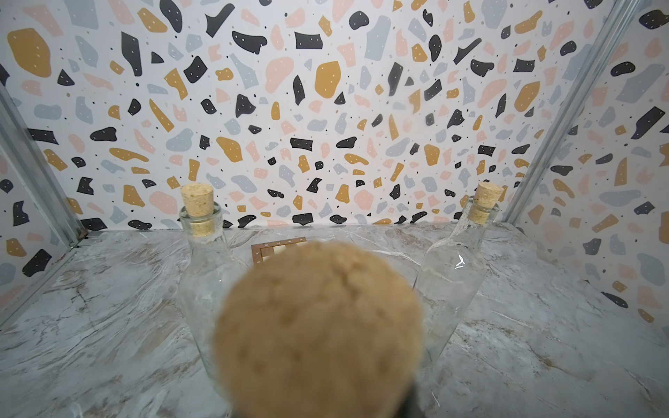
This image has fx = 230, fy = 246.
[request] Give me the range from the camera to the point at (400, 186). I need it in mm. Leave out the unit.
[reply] 652
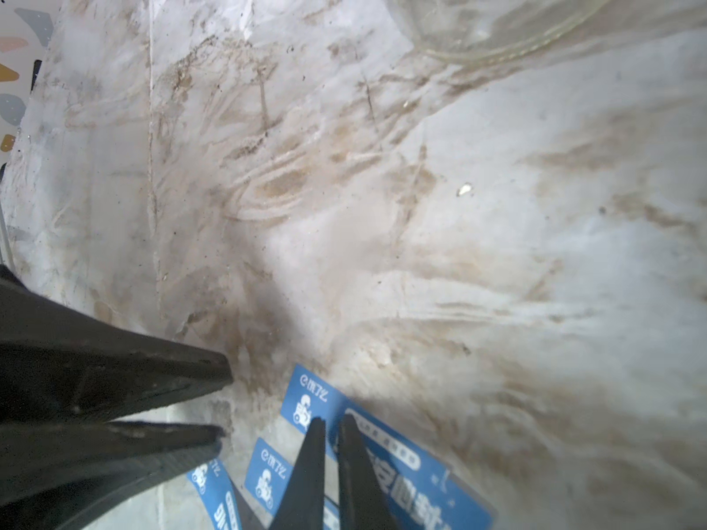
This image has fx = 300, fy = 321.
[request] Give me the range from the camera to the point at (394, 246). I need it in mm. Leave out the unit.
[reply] 99
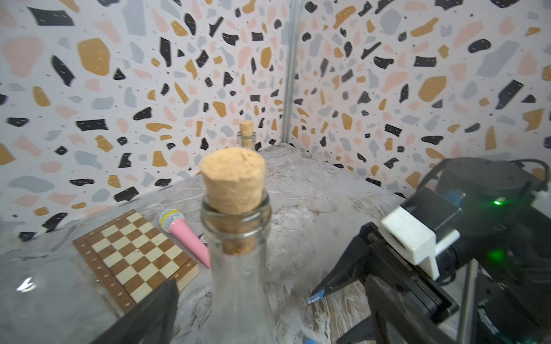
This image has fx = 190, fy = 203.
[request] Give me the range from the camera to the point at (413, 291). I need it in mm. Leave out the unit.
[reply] 176
